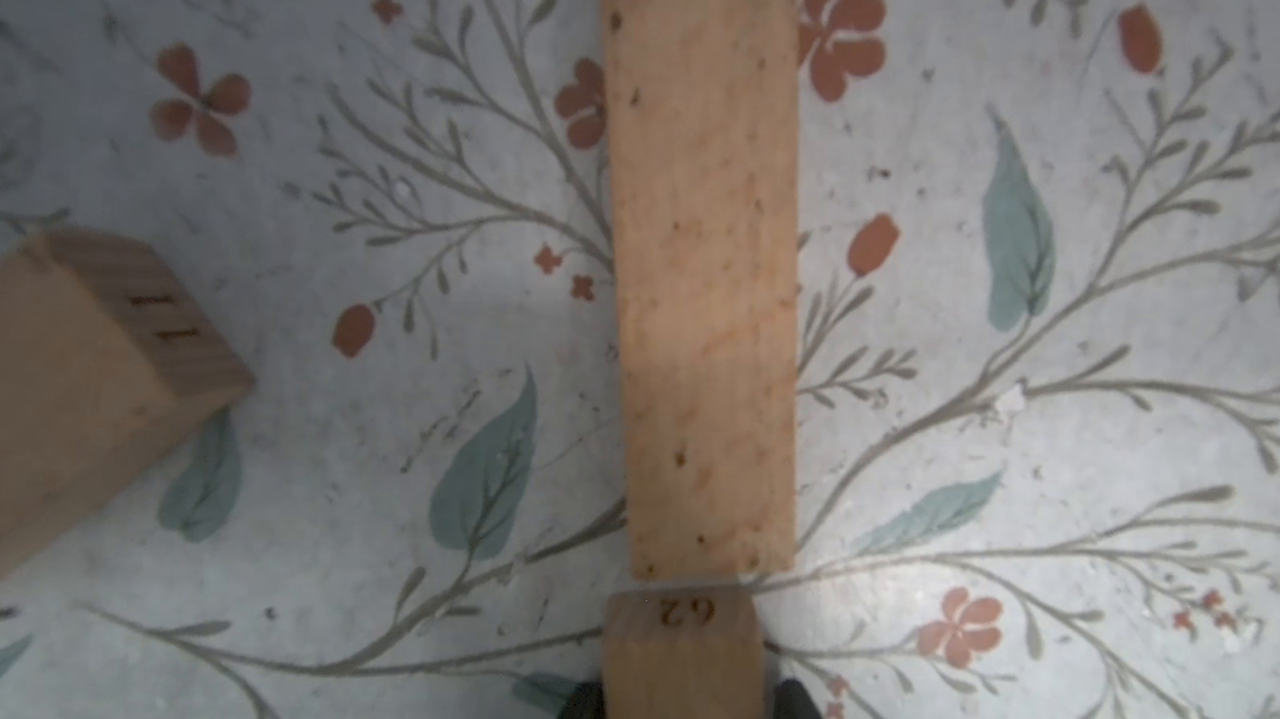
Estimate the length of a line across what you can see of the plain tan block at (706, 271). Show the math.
Actual size ≈ 2.4 cm
Edge pixels: (616, 273), (795, 270)
Apparent size = √((795 − 616)² + (273 − 270)²) = 179 px
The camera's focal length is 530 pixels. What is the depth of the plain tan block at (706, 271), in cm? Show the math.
Distance = focal length × actual size / apparent size = 530 × 2.4 / 179 = 7.1 cm
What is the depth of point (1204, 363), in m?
0.089
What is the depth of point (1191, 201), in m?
0.085
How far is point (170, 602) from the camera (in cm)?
8.9
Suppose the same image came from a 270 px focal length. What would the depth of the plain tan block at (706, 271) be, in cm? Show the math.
Distance = focal length × actual size / apparent size = 270 × 2.4 / 179 = 3.6 cm
